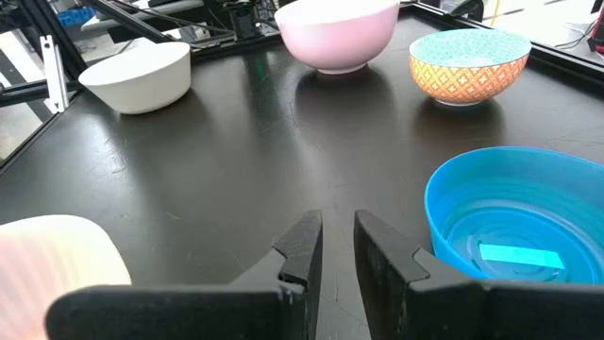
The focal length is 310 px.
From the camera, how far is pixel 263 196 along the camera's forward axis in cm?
27.8

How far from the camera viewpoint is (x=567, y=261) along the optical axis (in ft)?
0.581

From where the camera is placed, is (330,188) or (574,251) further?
(330,188)

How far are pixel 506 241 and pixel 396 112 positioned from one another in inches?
7.80

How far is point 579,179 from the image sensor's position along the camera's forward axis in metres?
0.189

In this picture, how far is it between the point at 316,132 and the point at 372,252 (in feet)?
0.914

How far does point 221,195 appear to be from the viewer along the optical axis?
0.958 ft

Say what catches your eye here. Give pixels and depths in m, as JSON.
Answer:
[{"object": "teal bowl", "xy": [514, 227], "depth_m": 0.199}]

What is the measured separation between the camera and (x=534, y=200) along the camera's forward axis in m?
0.205

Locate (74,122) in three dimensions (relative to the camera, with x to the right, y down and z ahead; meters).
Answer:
(-0.369, -0.079, 0.489)

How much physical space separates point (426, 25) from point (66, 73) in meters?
0.690

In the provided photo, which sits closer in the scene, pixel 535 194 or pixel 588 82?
pixel 535 194

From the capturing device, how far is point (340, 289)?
0.194 meters

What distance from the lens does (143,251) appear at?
0.250 m

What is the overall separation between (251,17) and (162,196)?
47.3 cm

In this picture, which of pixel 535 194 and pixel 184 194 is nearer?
pixel 535 194

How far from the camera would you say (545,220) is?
19.7 cm

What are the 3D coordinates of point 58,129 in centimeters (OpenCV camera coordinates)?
(-38.2, -6.5, 47.6)
